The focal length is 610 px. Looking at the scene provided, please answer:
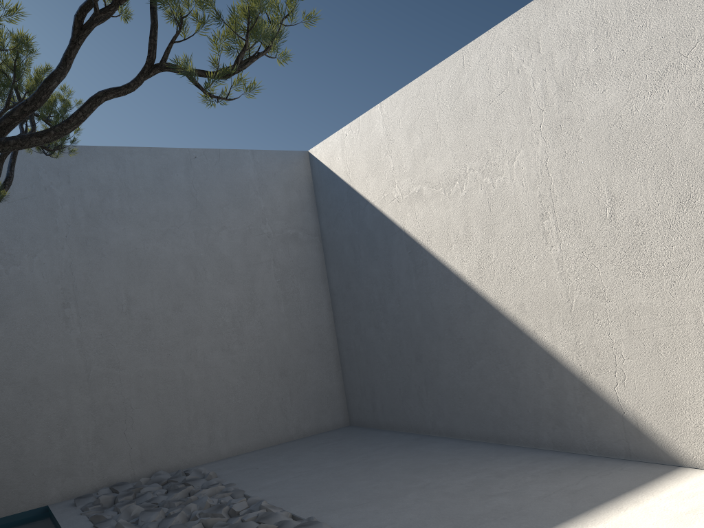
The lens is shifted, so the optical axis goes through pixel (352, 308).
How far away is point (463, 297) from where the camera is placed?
4.45 metres

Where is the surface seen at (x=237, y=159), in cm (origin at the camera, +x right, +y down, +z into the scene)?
(-106, -137, 564)

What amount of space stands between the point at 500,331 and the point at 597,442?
3.12 feet

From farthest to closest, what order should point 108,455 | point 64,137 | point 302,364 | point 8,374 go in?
1. point 302,364
2. point 108,455
3. point 8,374
4. point 64,137

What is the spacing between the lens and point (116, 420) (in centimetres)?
486

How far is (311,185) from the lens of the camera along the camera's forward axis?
603 cm

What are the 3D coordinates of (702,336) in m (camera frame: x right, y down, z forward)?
(1.75, 0.14, 3.04)

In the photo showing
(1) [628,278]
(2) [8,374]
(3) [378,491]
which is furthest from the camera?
(2) [8,374]

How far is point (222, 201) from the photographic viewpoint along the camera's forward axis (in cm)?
552

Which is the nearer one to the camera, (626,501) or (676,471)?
(626,501)

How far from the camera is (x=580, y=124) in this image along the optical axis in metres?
3.47

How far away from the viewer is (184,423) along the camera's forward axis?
5145 millimetres

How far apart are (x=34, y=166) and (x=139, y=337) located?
60.9 inches

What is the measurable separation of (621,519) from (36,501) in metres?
4.01

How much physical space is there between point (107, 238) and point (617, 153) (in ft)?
12.5

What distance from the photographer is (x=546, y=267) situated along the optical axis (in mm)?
3788

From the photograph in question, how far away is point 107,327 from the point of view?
4.89 meters

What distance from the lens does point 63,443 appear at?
4.65 metres

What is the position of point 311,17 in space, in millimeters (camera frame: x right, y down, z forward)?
(-99, -713, 1492)

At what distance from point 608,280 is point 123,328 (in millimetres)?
3660

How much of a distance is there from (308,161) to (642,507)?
441cm

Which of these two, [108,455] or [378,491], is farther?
[108,455]

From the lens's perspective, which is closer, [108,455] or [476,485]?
[476,485]
